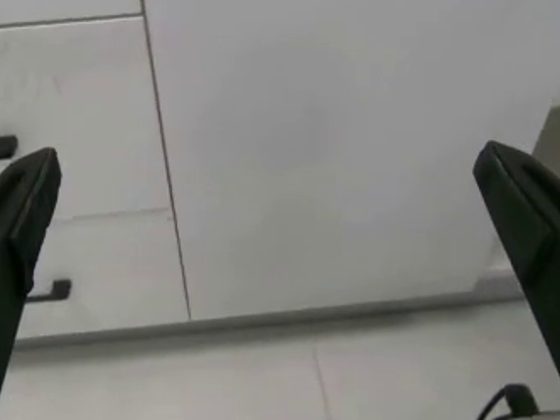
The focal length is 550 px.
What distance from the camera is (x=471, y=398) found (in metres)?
0.796

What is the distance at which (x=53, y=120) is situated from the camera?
490mm

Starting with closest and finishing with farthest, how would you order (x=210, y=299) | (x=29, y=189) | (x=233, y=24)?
(x=29, y=189)
(x=233, y=24)
(x=210, y=299)

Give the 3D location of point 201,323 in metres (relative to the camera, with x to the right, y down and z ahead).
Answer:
(-0.119, 0.168, 0.822)

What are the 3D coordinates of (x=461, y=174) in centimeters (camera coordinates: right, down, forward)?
(19.7, -3.9, 62.6)

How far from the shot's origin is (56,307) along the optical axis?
0.673 metres

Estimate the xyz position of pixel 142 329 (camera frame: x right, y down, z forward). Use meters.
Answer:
(-0.208, 0.180, 0.822)

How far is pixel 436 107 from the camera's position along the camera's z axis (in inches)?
21.76

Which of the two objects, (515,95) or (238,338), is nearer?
(515,95)

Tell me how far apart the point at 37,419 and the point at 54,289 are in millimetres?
232

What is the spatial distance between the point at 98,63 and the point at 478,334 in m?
0.681

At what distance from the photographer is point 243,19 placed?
45.4 cm

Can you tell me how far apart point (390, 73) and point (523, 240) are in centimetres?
42.2

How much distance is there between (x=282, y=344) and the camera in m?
0.835

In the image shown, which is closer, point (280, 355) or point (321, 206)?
point (321, 206)

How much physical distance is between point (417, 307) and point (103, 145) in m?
0.571

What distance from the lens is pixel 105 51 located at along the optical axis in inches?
17.83

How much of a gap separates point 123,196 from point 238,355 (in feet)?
1.174

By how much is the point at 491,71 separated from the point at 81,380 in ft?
2.173

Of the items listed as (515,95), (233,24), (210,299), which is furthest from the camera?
(210,299)

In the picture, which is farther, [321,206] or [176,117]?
[321,206]

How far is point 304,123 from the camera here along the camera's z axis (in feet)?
1.761

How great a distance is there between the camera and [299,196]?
60.2cm
